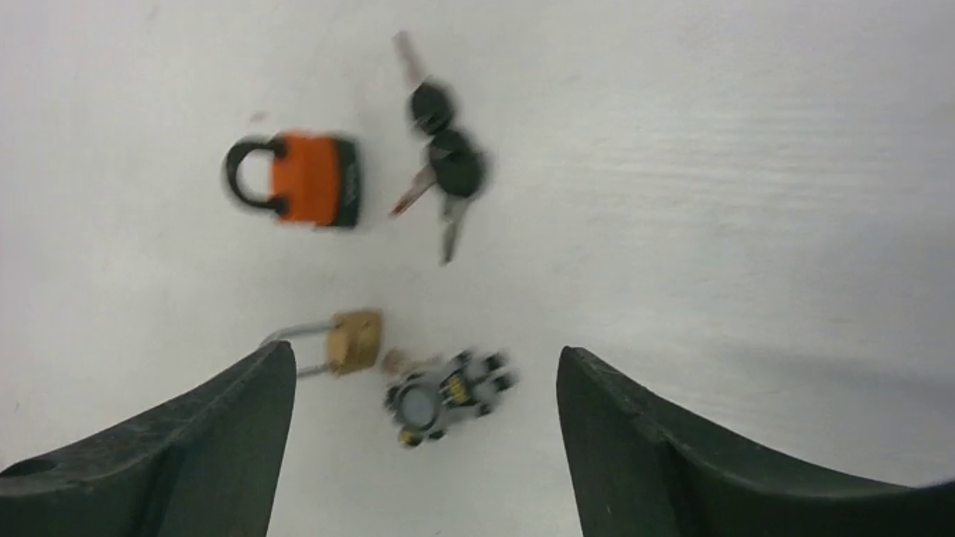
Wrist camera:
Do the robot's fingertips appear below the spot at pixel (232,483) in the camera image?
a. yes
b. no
b
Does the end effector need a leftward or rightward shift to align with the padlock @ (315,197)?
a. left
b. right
a
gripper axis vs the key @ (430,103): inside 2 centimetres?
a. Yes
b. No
b
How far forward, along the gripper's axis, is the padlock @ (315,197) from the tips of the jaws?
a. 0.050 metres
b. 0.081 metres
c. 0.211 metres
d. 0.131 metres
d
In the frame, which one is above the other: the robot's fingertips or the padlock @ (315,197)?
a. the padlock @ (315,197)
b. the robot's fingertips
a
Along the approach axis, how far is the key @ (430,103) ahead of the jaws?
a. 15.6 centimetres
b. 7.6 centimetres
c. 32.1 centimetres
a
